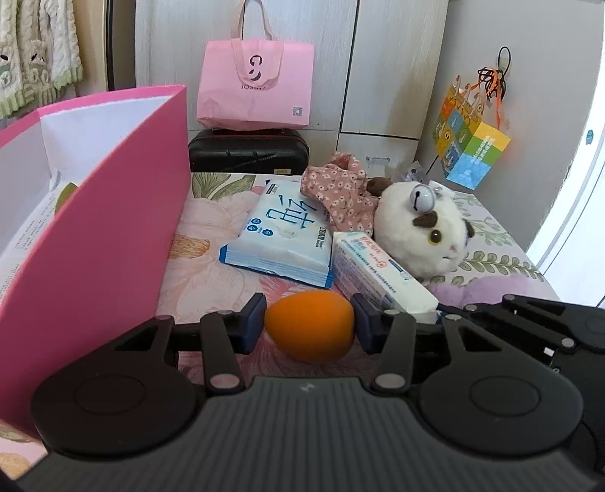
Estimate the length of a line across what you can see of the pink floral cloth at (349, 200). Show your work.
True size: about 6.9 cm
Edge pixels: (321, 166), (373, 229)
Size in the image = sqrt((373 - 321)^2 + (229 - 166)^2) = 82 px
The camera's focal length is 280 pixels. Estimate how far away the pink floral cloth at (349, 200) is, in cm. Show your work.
Distance = focal length * true size / size in the image = 280 * 6.9 / 82 = 23.6 cm
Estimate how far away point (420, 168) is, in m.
1.031
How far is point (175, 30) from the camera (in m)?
0.625
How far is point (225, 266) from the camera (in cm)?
20.8
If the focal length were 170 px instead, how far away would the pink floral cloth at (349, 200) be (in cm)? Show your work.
Distance = focal length * true size / size in the image = 170 * 6.9 / 82 = 14.3 cm
